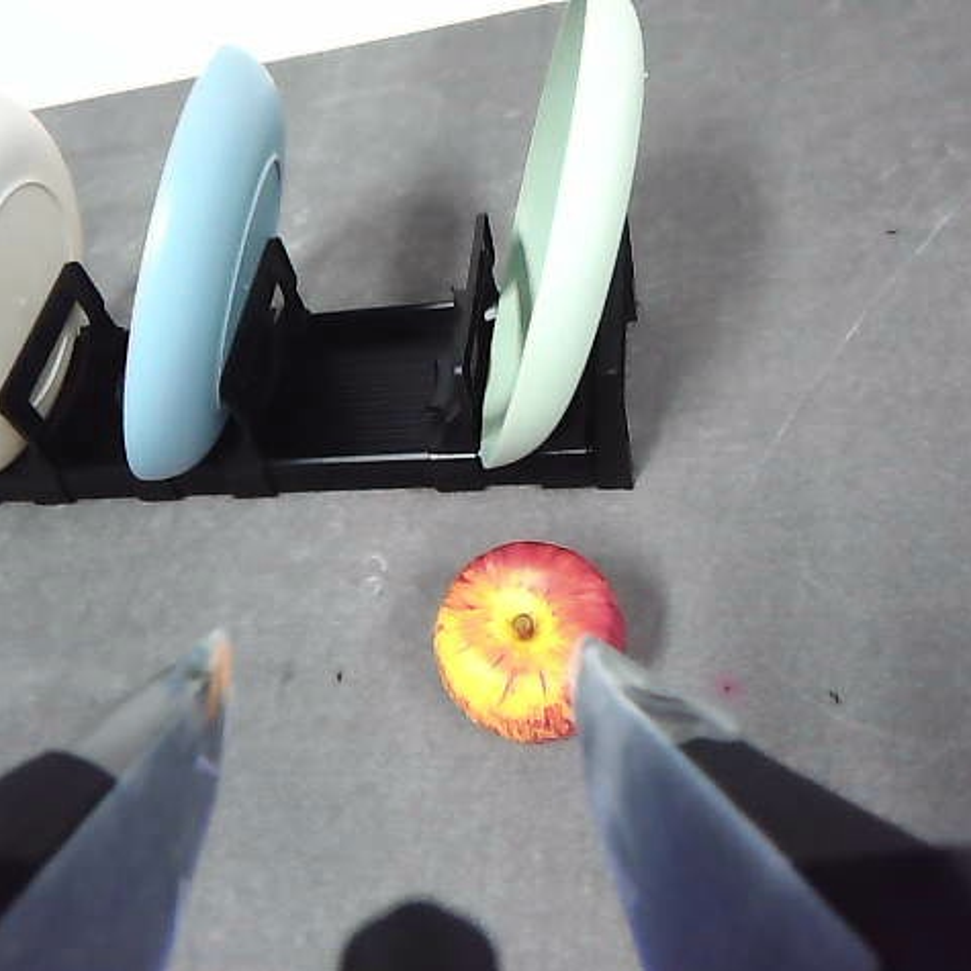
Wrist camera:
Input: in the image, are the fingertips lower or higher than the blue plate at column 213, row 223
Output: Lower
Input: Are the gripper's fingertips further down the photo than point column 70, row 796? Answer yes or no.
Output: No
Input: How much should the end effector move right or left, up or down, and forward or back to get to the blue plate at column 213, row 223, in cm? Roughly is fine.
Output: Left by 7 cm, then up by 4 cm, then forward by 24 cm
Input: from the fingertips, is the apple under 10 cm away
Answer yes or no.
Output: No
